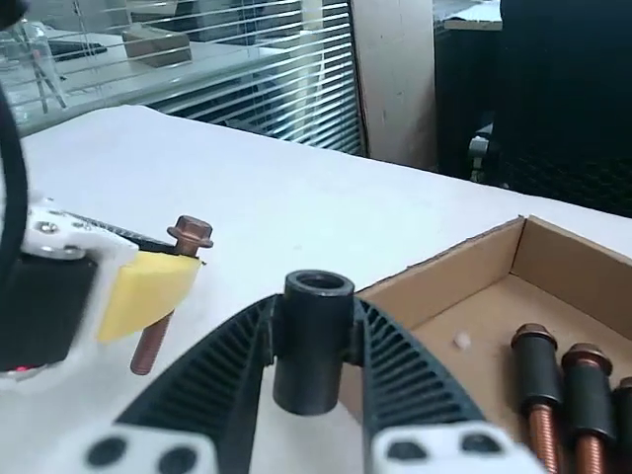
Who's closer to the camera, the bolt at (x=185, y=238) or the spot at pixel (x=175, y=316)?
The bolt at (x=185, y=238).
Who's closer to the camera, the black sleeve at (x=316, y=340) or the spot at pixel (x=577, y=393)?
The black sleeve at (x=316, y=340).
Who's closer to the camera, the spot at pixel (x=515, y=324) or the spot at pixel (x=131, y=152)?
The spot at pixel (x=515, y=324).
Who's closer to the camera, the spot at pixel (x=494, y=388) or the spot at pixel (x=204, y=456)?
The spot at pixel (x=204, y=456).
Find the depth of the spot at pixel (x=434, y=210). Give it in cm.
37.2 cm.
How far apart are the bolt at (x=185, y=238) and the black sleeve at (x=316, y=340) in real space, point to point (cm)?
10.4 cm.
